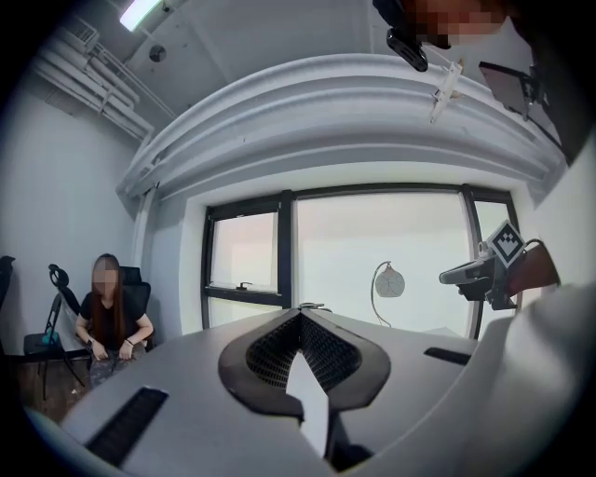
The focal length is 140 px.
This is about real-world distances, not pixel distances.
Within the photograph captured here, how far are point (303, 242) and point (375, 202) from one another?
2.272 feet

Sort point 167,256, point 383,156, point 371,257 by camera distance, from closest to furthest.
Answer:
point 383,156 → point 371,257 → point 167,256

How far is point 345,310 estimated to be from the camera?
98.7cm

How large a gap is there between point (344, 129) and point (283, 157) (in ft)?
1.545

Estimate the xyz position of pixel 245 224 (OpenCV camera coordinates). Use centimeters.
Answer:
(-50.6, -14.6, 129.2)

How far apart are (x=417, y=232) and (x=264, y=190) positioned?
1.320 metres

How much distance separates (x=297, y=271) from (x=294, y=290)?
0.152m

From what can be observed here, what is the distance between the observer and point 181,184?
1.220m

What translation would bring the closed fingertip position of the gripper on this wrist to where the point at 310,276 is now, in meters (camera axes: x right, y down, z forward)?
(0.089, 0.242, 0.993)

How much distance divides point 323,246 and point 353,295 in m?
0.450

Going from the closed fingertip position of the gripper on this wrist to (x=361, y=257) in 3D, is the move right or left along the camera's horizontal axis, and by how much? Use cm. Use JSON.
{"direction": "right", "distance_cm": 47.8}

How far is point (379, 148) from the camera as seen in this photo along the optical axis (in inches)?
30.66

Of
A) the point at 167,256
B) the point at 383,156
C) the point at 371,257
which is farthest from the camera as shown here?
the point at 167,256

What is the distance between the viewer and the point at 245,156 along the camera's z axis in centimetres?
100.8

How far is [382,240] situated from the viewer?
100.2 cm

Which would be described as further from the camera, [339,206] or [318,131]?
[339,206]

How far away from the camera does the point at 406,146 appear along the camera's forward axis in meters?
0.734

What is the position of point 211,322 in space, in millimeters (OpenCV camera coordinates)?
(-931, 900, 1247)

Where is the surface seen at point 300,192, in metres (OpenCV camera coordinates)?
(0.017, -0.403, 1.169)

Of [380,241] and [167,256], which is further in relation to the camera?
[167,256]

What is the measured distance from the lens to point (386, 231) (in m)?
1.005

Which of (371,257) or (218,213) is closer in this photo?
(371,257)

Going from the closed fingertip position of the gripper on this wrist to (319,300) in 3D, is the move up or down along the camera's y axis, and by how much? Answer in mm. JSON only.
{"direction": "down", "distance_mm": 429}

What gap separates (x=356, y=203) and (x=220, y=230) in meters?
1.341

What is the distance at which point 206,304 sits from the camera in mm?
1238

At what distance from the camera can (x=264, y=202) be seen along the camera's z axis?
1.224 metres

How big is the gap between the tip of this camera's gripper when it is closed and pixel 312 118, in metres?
0.974
